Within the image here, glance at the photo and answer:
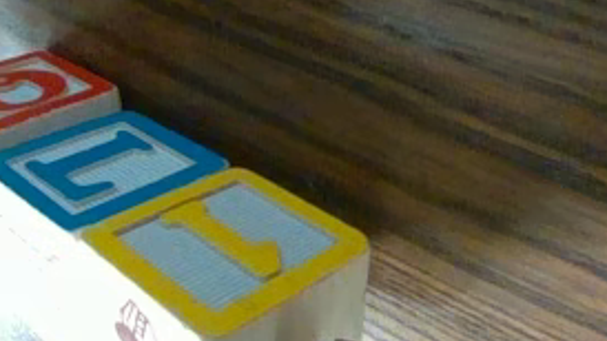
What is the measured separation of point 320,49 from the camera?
0.345 feet

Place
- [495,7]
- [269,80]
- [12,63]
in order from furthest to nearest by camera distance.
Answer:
[12,63] > [269,80] > [495,7]

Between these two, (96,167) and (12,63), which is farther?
(12,63)

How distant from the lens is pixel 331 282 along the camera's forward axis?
0.309ft

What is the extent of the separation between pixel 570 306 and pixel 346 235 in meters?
0.03

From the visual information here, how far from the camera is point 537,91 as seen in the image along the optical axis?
8.6 cm

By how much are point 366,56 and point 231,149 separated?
3.6 cm

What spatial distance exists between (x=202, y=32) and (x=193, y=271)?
45mm

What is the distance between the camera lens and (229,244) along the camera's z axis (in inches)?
3.84

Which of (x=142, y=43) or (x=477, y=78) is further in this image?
(x=142, y=43)

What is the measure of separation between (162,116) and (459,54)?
0.212 feet

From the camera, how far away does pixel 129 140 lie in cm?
12.5

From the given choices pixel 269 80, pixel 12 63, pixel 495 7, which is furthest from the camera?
pixel 12 63

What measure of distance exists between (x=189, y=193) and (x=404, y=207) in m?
0.03

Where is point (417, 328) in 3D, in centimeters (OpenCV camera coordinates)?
(1.8, 2.5, 11.6)

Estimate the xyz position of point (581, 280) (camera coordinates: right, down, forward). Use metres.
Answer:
(0.036, 0.014, 0.093)

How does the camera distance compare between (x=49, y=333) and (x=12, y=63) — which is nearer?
(x=49, y=333)

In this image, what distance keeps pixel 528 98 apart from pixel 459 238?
0.081ft

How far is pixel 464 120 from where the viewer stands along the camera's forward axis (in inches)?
3.72

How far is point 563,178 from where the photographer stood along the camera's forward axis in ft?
0.29

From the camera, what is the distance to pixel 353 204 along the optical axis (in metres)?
0.11

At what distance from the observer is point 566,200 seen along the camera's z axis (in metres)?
0.09

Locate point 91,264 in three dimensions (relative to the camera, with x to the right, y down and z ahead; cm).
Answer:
(-2.9, 1.3, 9.8)
